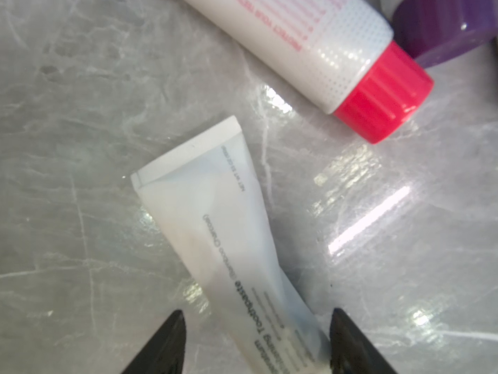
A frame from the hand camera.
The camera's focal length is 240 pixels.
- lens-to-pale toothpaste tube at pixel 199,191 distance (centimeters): 9.5
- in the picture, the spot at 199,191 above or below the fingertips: above
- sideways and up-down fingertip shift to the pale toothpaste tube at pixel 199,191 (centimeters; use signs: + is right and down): [-2.4, -4.4]
